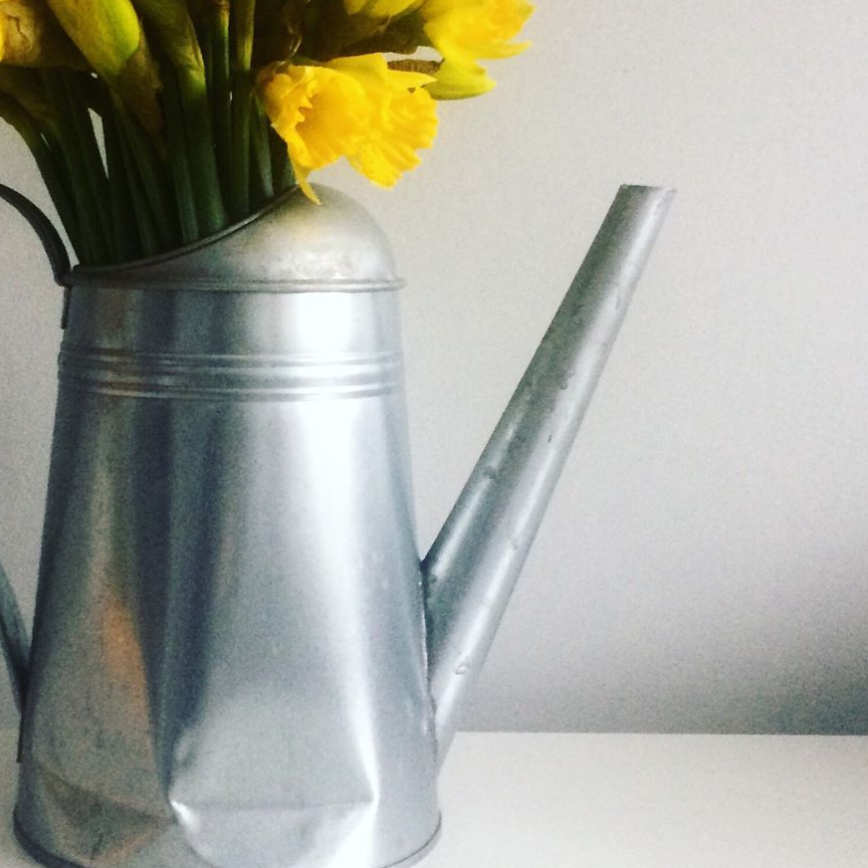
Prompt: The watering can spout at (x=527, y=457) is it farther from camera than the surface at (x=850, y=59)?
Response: no

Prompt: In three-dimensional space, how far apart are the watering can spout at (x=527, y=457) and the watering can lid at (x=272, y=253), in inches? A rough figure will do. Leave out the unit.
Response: 5

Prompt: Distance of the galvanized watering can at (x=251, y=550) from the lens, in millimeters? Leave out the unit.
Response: 636

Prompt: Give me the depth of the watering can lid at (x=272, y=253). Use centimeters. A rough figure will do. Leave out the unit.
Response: 64

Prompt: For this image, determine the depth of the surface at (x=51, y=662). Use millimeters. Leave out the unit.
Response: 663

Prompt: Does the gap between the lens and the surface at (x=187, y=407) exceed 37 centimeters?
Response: yes

